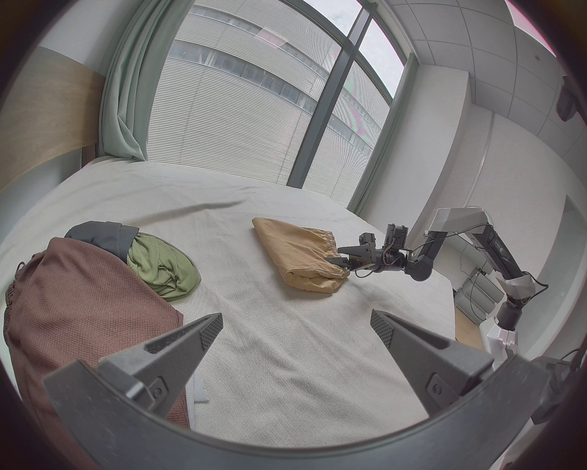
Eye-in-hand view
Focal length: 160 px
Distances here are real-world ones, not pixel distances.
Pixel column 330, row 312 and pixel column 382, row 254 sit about 8 inches from each other.
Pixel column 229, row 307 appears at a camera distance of 9 inches.
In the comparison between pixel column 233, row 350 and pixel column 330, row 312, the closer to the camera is pixel column 233, row 350.
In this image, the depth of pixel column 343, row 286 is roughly 15 inches.
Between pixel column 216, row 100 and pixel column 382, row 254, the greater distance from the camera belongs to pixel column 216, row 100.
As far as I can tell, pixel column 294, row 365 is 7 inches from the camera.
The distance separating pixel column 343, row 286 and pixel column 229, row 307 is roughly 11 inches.
